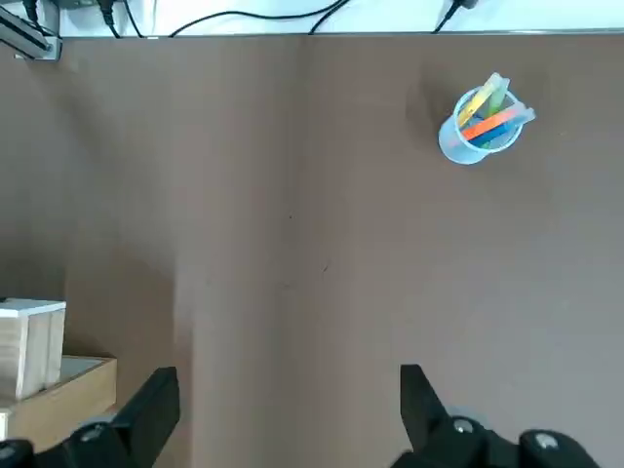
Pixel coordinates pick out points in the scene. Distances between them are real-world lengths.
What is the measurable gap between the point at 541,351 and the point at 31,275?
85.5 cm

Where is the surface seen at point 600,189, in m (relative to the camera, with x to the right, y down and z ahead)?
(0.436, -0.070, 0.569)

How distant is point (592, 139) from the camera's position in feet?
1.88

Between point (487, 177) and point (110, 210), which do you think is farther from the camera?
point (110, 210)

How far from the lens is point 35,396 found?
0.48 m

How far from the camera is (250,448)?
0.61 meters

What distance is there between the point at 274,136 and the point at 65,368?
1.619 feet

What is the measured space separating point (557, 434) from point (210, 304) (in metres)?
0.58

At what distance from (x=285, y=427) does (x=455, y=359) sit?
11.56 inches

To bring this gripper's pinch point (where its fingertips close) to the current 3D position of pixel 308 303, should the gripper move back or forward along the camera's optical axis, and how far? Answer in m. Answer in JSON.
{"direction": "forward", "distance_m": 0.453}

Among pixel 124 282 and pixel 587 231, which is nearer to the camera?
pixel 587 231

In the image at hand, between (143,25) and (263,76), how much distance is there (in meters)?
0.23

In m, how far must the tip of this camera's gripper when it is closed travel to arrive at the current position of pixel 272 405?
0.51

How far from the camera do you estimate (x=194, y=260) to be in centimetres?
62.9

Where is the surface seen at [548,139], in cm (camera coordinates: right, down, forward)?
(36.3, -14.8, 57.8)

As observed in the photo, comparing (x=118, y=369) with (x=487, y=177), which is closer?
(x=487, y=177)

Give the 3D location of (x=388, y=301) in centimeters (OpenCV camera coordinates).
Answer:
(11.9, 10.5, 59.7)

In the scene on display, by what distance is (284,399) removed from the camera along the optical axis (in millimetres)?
610

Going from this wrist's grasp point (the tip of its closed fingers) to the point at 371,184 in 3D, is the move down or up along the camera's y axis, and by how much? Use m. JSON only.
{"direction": "up", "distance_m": 0.136}

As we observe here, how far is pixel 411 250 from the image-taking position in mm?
595

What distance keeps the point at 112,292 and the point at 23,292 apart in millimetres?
167

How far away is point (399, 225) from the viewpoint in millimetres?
597

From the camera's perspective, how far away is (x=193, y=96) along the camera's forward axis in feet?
2.08

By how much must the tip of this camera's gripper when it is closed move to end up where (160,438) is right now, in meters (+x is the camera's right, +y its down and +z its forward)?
(-0.042, 0.012, -0.032)

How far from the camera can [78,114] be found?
654 mm
